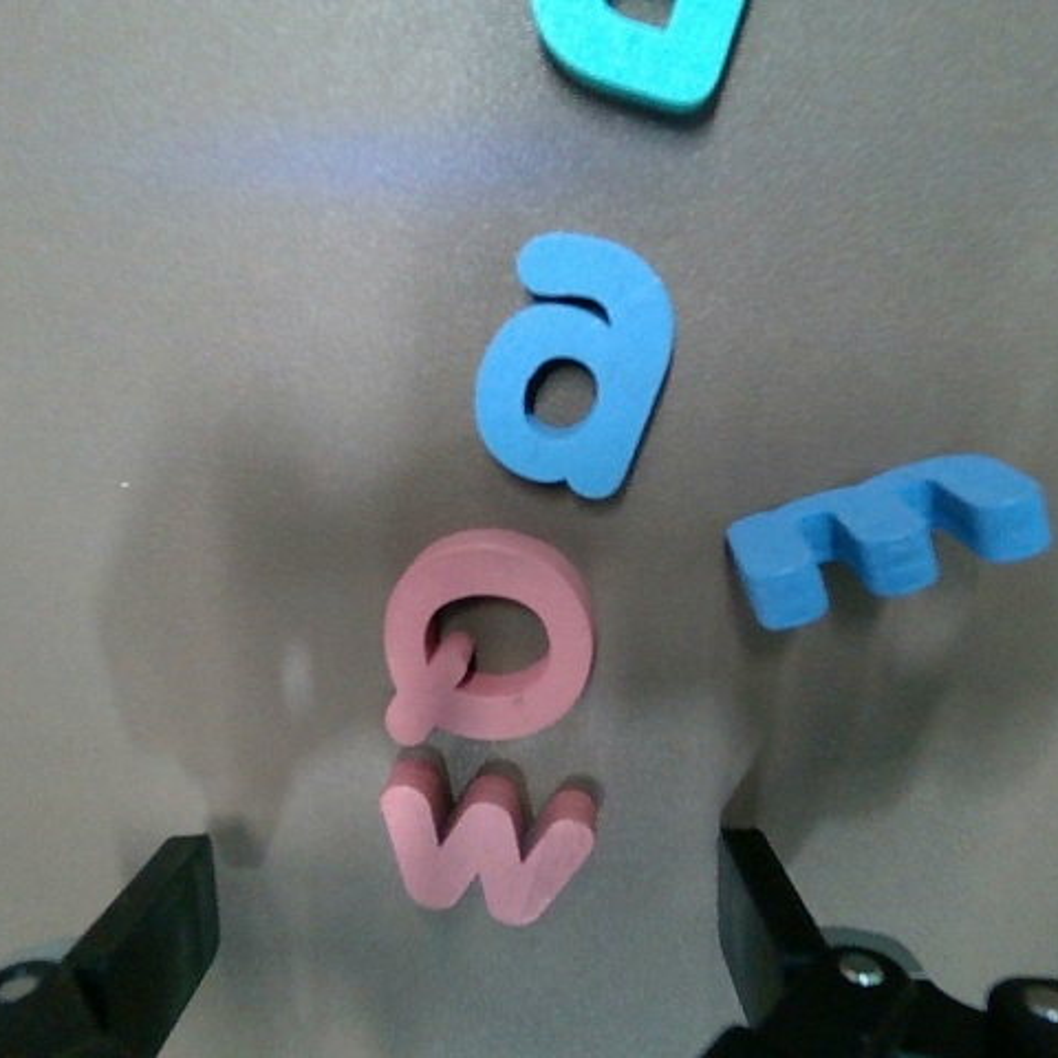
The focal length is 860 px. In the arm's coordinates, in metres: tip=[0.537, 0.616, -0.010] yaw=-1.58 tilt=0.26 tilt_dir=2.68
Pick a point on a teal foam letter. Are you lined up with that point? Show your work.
Teal foam letter: pixel (638, 40)
Spot straight below the gripper: (468, 843)
Gap right in the picture ≈ 0.027 m
Gap up in the picture ≈ 0.132 m
Picture right, in the arm's axes = (cos(yaw), sin(yaw)) = (cos(-1.58), sin(-1.58)) = (-0.009, -1.000)
Picture up, in the arm's axes = (-sin(yaw), cos(yaw)) = (1.000, -0.009)
Move = gap right * picture right + gap up * picture up = 0.027 * (-0.009, -1.000) + 0.132 * (1.000, -0.009) = (0.132, -0.028) m
Goal = tip + move = (0.537, 0.616) + (0.132, -0.028) = (0.669, 0.588) m
Length of the move = sqrt(0.132^2 + (-0.028)^2) = 0.135 m
Lined up (within 0.02 m)? 0.135 >= 0.02, so no
